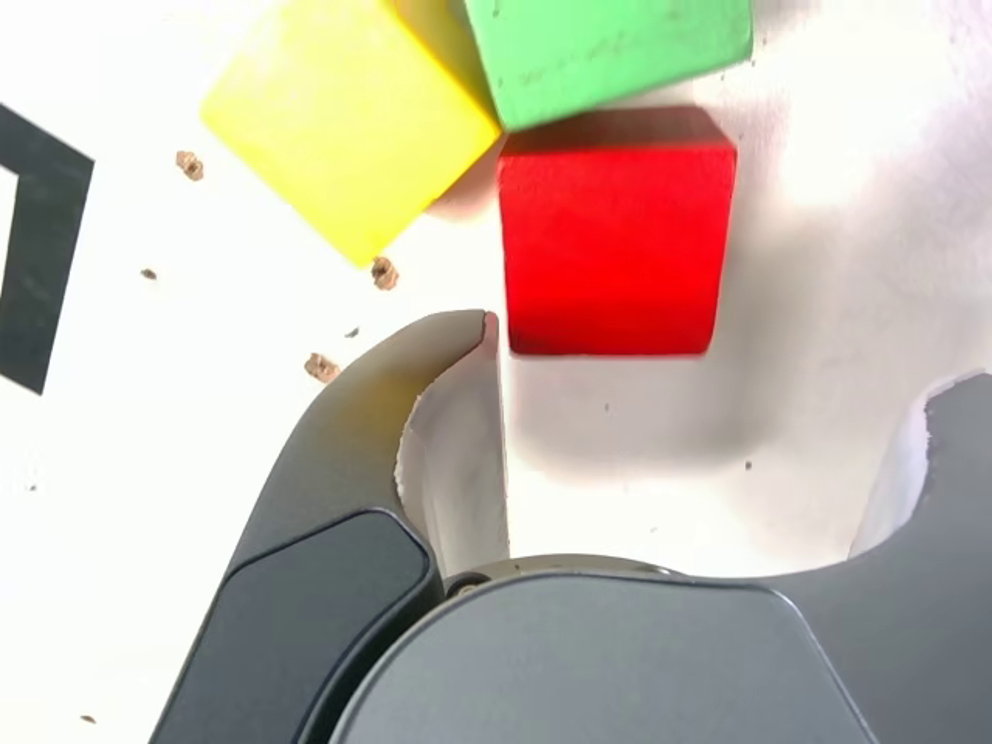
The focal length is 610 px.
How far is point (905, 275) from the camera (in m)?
0.144
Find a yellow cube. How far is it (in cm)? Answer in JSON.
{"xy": [357, 104], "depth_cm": 10.2}
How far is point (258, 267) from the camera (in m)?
0.168
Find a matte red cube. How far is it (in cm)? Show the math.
Position in the image: (614, 197)
Edges: (504, 231), (727, 231)
Apparent size = 727 - 504 = 223 px
Real size ≈ 3.8 cm
Distance from the camera = focal length * real size / apparent size = 610 * 3.8 / 223 = 10.4 cm
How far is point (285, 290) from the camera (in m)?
0.171
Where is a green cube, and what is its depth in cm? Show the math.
Position in the image: (560, 58)
Edges: (484, 65), (726, 65)
Apparent size = 726 - 484 = 242 px
Real size ≈ 3.7 cm
Distance from the camera = focal length * real size / apparent size = 610 * 3.7 / 242 = 9.3 cm
